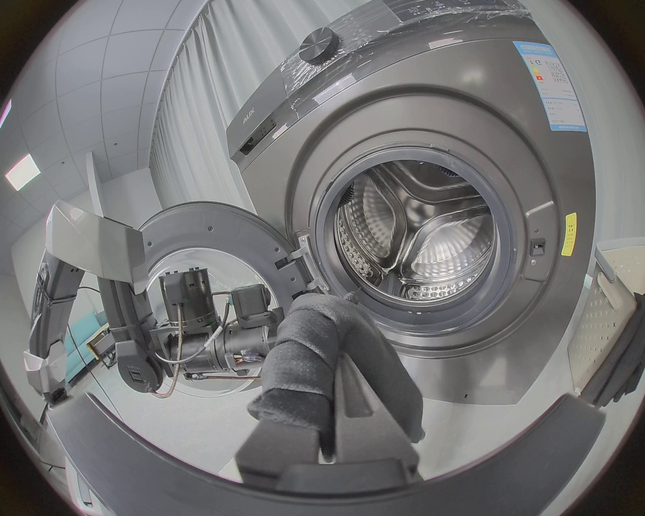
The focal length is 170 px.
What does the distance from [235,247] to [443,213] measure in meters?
0.52

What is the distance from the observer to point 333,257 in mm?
368

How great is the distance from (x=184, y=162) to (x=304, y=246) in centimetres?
221.2

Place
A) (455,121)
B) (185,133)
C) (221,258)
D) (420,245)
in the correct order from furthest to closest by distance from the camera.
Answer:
(185,133), (420,245), (221,258), (455,121)

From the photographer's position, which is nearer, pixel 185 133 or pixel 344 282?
pixel 344 282

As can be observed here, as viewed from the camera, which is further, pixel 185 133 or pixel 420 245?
pixel 185 133

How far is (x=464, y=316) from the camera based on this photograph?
9.16 inches

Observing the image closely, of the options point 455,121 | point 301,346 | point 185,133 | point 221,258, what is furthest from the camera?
point 185,133

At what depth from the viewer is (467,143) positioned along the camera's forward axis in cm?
14.1

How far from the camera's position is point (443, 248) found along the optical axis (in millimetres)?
468

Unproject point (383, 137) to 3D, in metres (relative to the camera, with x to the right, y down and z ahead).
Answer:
(0.079, -0.156, 0.194)

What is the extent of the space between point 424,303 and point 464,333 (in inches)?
4.34

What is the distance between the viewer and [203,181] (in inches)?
55.85

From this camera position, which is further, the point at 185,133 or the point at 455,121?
the point at 185,133

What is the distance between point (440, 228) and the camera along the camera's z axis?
450mm

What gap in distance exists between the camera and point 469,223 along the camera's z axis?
15.79 inches

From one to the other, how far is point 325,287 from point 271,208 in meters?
0.21

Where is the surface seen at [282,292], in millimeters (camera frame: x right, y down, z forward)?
(-81, 70, 345)

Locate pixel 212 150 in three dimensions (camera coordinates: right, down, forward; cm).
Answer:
(-90.7, -88.1, 114.6)

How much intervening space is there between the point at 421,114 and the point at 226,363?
0.35 meters

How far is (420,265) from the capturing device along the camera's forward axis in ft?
1.76

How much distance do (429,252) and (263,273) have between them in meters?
0.48

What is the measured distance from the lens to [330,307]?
88 millimetres
